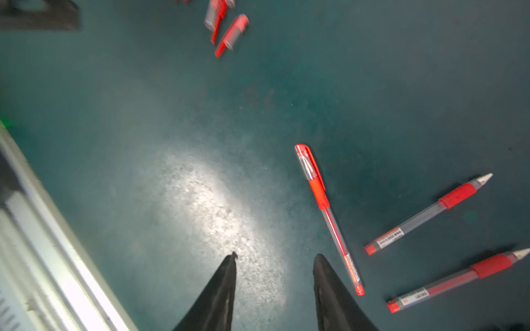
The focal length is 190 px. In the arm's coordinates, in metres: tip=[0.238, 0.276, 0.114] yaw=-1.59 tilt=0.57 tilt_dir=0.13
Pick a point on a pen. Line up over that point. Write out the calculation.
Pen: at (306, 159)
Where the gripper would land: (280, 223)
Error right in the picture ~ 0.027 m
Error up in the picture ~ 0.064 m
Picture right, in the arm's axes = (cos(yaw), sin(yaw)) = (cos(-1.59), sin(-1.59)) = (-0.019, -1.000)
Picture up, in the arm's axes = (-sin(yaw), cos(yaw)) = (1.000, -0.019)
Move = error right * picture right + error up * picture up = 0.027 * (-0.019, -1.000) + 0.064 * (1.000, -0.019) = (0.063, -0.028) m
New position = tip + move = (0.238, 0.276) + (0.063, -0.028) = (0.301, 0.248) m
Distance to move = sqrt(0.063**2 + (-0.028)**2) = 0.069 m
Already lined up (within 0.02 m)? 0.069 >= 0.02, so no
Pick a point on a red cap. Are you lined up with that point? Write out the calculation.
Red cap: at (392, 305)
Where the gripper would land: (280, 223)
Error right in the picture ~ 0.108 m
Error up in the picture ~ -0.068 m
Picture right, in the arm's axes = (cos(yaw), sin(yaw)) = (cos(-1.59), sin(-1.59)) = (-0.019, -1.000)
Picture up, in the arm's axes = (-sin(yaw), cos(yaw)) = (1.000, -0.019)
Move = error right * picture right + error up * picture up = 0.108 * (-0.019, -1.000) + (-0.068) * (1.000, -0.019) = (-0.070, -0.107) m
New position = tip + move = (0.238, 0.276) + (-0.070, -0.107) = (0.168, 0.169) m
Distance to move = sqrt((-0.070)**2 + (-0.107)**2) = 0.128 m
Lined up (within 0.02 m)? 0.128 >= 0.02, so no
